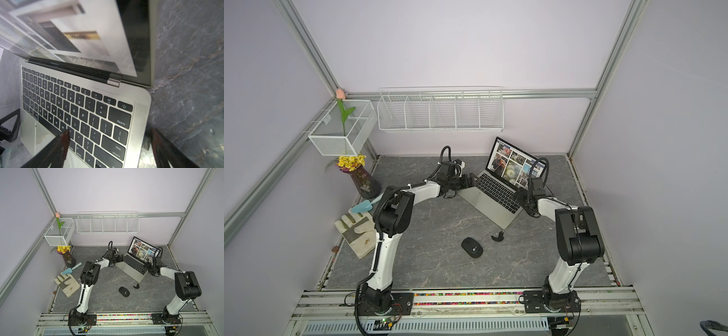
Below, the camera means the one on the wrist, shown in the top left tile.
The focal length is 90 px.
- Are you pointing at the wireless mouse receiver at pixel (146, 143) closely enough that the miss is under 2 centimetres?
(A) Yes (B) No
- B
